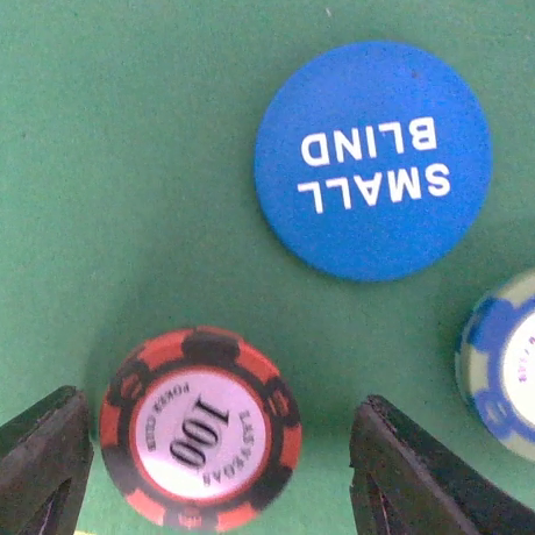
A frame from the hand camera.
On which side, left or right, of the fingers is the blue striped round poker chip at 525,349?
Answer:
right
